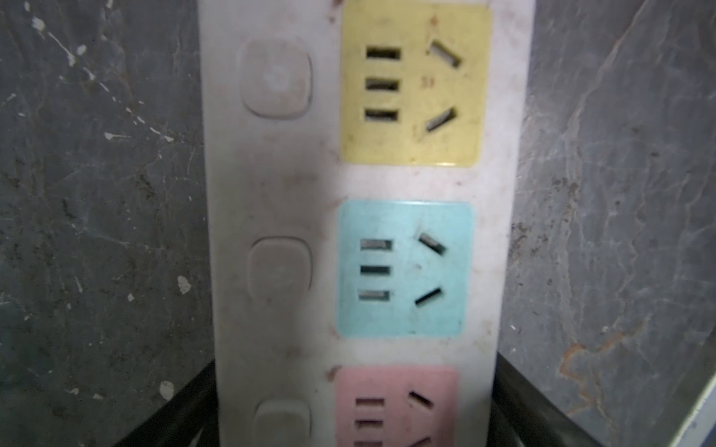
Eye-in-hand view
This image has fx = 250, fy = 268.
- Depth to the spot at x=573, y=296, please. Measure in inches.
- 3.7 inches
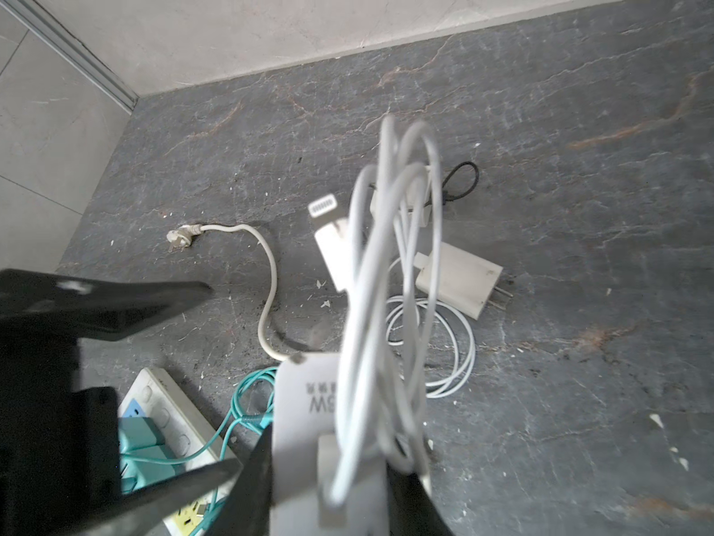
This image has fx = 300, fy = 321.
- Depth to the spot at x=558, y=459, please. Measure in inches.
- 9.1 inches
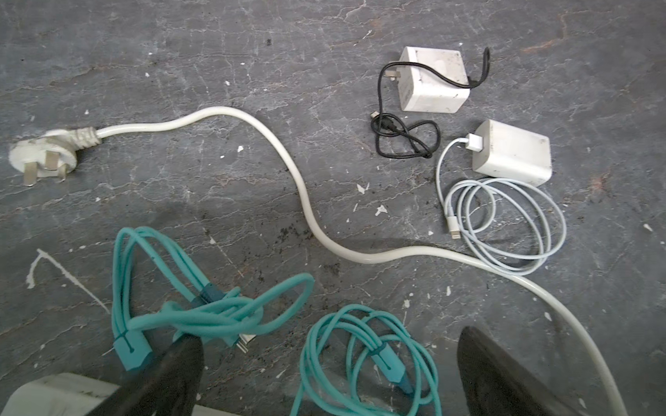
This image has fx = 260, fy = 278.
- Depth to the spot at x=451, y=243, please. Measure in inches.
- 8.9 inches
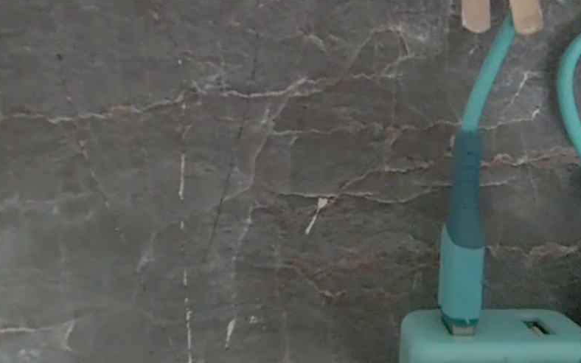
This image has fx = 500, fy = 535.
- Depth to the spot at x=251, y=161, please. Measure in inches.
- 4.6 inches
